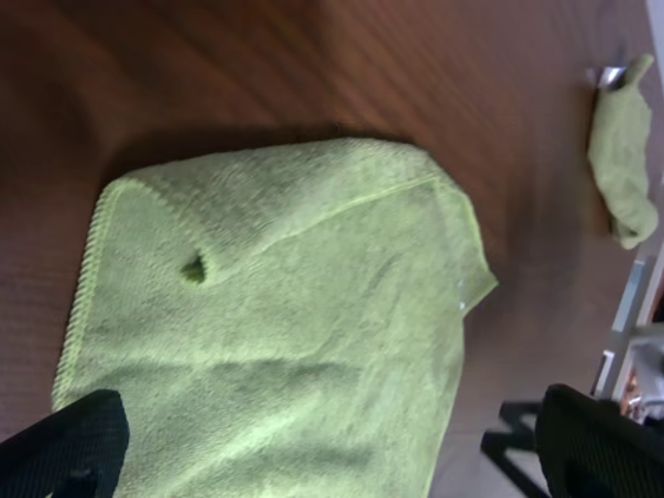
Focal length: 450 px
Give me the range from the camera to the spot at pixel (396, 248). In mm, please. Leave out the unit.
264
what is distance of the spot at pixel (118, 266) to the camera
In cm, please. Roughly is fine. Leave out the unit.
16
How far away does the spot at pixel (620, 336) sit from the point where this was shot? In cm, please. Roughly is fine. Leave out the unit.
98
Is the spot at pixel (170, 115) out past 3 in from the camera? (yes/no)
Yes.
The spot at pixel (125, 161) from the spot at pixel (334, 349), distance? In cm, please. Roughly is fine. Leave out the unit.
15
